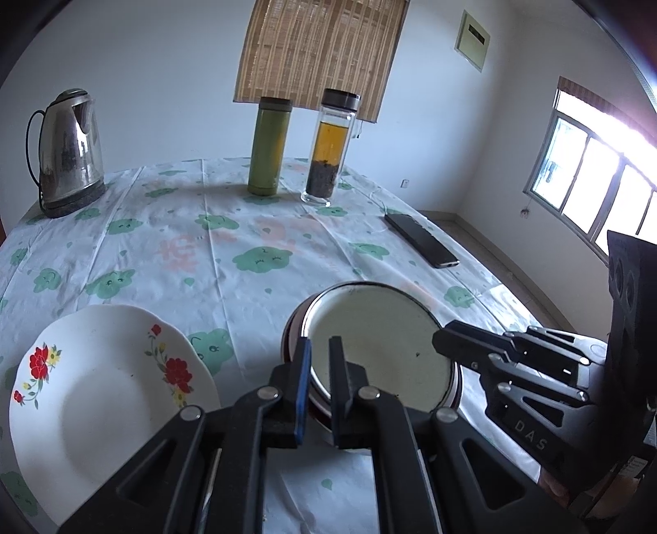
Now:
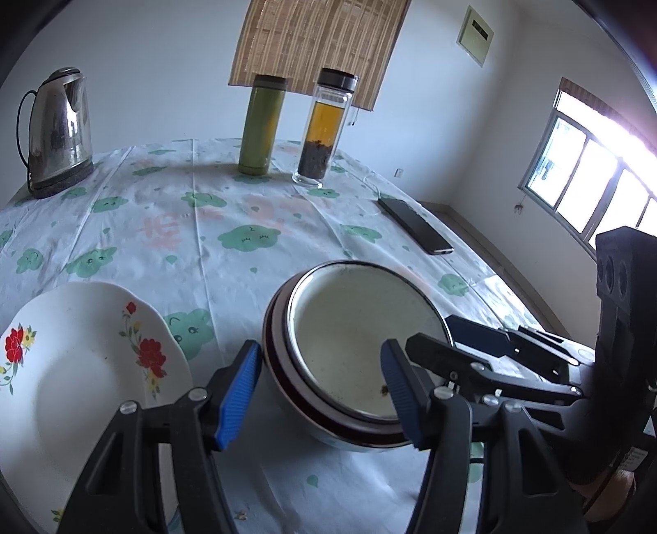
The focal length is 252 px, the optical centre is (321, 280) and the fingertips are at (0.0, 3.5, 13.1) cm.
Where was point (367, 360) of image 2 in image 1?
[380, 370]
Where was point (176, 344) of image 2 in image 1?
[201, 363]
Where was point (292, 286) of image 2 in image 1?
[306, 307]
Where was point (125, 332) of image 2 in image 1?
[151, 351]
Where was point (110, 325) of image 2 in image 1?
[135, 345]
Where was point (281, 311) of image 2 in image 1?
[297, 331]
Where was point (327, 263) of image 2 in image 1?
[337, 286]
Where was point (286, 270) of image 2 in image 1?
[299, 290]
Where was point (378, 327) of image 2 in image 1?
[388, 340]
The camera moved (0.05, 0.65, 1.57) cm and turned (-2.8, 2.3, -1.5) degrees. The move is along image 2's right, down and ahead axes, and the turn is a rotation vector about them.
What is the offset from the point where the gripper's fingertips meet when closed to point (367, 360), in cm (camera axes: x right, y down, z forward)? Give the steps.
Match in image 1: (380, 370)
Lens distortion: small
Corrected for the turn = (380, 370) rotated by (2.8, -2.3, 1.5) degrees = (366, 357)
Disparity in y = 357 - 360 = -3 px, too small to triangulate
Estimated depth: about 16.8 cm
Right of the camera: about 3.3 cm
Down from the camera: about 5.5 cm
From the fingertips = (right, down, depth) - fingertips = (3.3, 5.5, 16.8) - (0.0, 3.5, 13.1) = (3.3, 2.0, 3.7) cm
Is that point where the fingertips would close? no
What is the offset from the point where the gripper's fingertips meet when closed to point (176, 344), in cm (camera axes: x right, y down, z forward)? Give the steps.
Match in image 1: (201, 363)
Lens distortion: too large to triangulate
Estimated depth: about 12.0 cm
Right of the camera: about -8.0 cm
Down from the camera: about 3.6 cm
From the fingertips = (right, down, depth) - fingertips = (-8.0, 3.6, 12.0) - (0.0, 3.5, 13.1) = (-8.0, 0.1, -1.1) cm
Is that point where the fingertips would close? no
